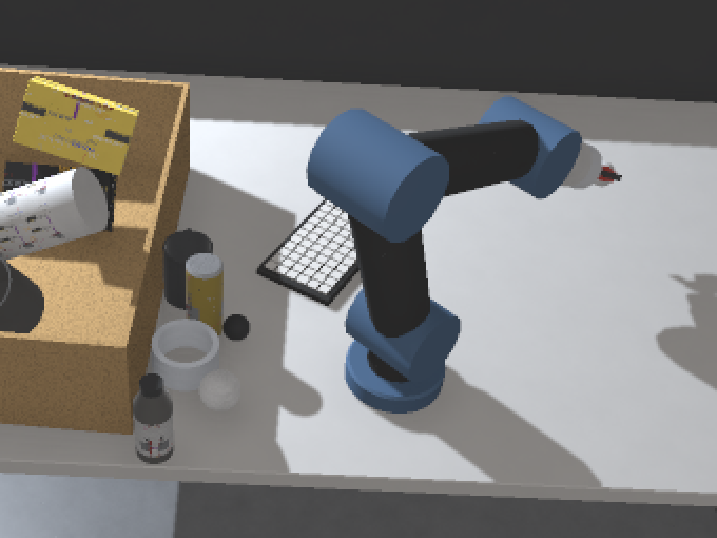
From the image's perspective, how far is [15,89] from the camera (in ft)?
5.617

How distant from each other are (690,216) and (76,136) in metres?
1.042

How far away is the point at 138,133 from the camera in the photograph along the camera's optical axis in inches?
69.67

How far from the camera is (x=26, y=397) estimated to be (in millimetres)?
1332

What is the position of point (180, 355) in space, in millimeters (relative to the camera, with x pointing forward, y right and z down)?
(1495, -257, 125)

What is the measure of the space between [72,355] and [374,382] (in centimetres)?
41.6

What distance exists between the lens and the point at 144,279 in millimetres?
1376

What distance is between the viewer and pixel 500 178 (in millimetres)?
1398

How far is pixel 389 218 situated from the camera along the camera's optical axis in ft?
3.673

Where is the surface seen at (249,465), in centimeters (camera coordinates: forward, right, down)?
(136.4, -14.3, 25.8)

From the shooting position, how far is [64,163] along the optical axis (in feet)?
5.887

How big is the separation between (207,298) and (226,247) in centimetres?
23.5

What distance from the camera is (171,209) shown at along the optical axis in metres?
1.613
